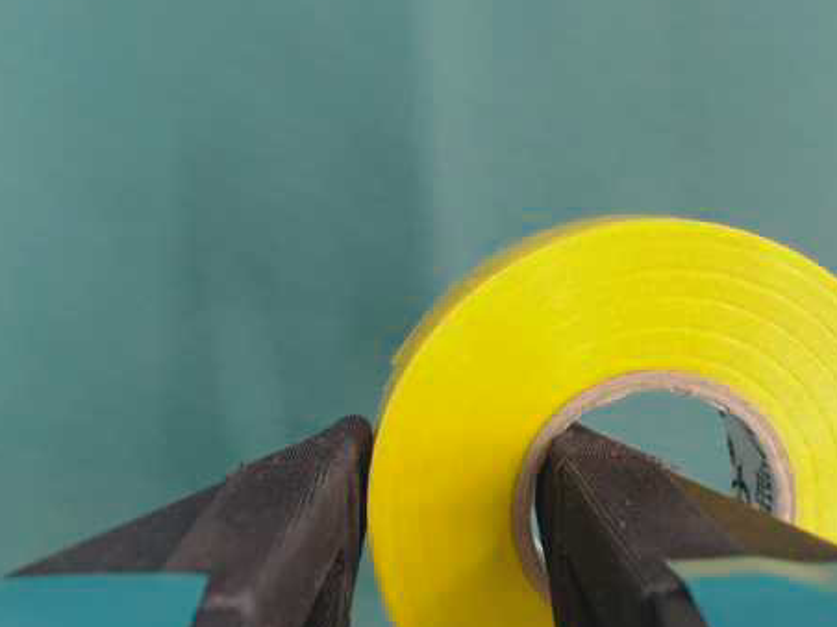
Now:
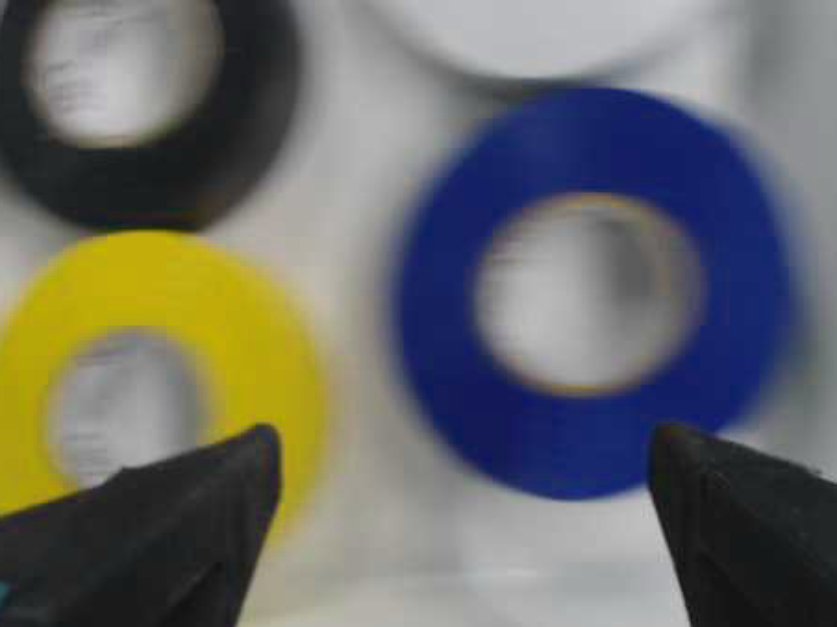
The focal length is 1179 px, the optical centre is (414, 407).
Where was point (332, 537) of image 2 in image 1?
out of view
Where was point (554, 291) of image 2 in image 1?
out of view
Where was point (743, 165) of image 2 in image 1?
out of view
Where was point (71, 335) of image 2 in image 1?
out of view
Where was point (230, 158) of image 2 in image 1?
out of view
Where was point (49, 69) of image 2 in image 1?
out of view
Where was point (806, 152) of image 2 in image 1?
out of view
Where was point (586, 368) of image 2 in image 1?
out of view
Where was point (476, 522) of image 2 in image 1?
out of view
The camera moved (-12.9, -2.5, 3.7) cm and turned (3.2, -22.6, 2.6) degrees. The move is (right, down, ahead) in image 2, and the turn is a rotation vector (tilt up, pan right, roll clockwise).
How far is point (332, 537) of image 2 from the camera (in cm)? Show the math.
Match in image 1: out of view, so can't triangulate
Depth: about 24.1 cm
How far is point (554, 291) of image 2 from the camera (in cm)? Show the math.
Match in image 1: out of view, so can't triangulate
Depth: about 22.6 cm
